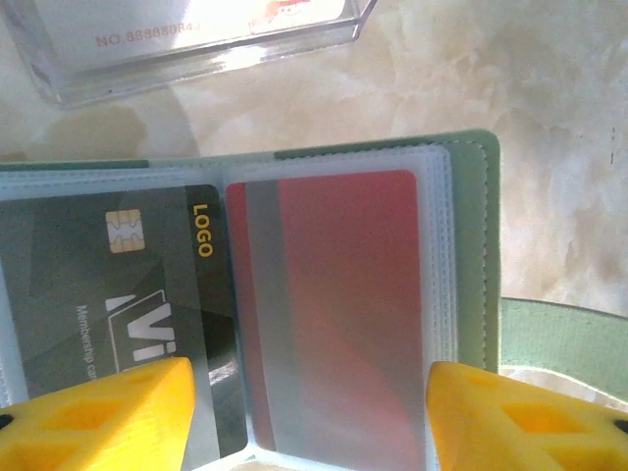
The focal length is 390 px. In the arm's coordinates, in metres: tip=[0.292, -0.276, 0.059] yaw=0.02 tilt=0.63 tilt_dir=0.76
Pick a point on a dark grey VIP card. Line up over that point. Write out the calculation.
Dark grey VIP card: at (119, 277)
Where the gripper would land: (282, 358)
Gap right in the picture ≈ -0.041 m
Gap up in the picture ≈ 0.024 m
Picture right, in the arm's axes = (cos(yaw), sin(yaw)) = (cos(0.02), sin(0.02)) = (1.000, 0.020)
Picture up, in the arm's axes = (-sin(yaw), cos(yaw)) = (-0.020, 1.000)
Move = gap right · picture right + gap up · picture up = -0.041 · (1.000, 0.020) + 0.024 · (-0.020, 1.000) = (-0.041, 0.023) m
New position = tip + move = (0.292, -0.276) + (-0.041, 0.023) = (0.251, -0.253) m
Distance to move = √((-0.041)² + 0.023²) = 0.047 m
Already lined up (within 0.02 m)? 0.047 ≥ 0.02, so no
